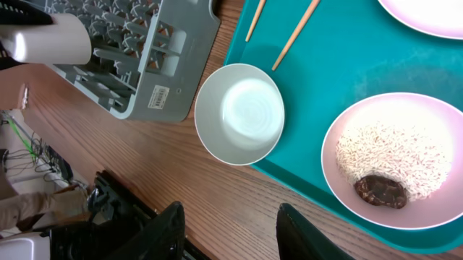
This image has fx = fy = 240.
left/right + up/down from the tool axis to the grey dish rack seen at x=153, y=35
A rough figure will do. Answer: 8 centimeters left and 6 centimeters up
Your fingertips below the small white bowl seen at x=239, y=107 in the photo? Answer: yes
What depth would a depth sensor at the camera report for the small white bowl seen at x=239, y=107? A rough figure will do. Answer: ~32 centimeters
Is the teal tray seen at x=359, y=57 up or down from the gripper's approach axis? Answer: up
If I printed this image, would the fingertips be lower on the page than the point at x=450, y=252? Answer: no
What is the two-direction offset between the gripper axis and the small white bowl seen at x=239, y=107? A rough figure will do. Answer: 1 centimeter right and 4 centimeters down
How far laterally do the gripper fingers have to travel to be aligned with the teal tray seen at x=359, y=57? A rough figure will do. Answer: 14 centimeters right
